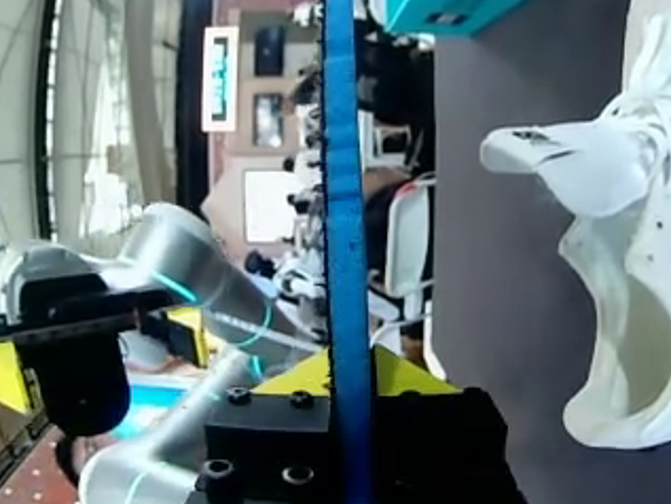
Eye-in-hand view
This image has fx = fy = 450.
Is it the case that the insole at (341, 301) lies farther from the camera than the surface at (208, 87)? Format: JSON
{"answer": false}

